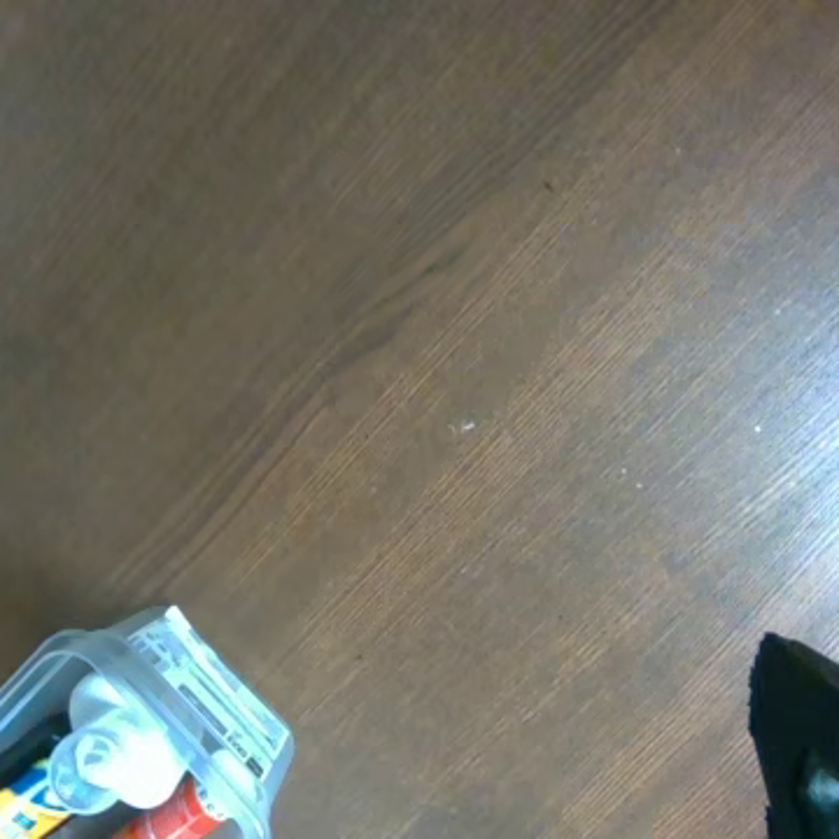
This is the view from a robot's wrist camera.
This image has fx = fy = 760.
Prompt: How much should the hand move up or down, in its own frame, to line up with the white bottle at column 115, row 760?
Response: down: 214 mm

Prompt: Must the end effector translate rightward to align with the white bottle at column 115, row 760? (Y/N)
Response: N

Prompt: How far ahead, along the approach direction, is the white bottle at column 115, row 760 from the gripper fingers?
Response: 174 mm

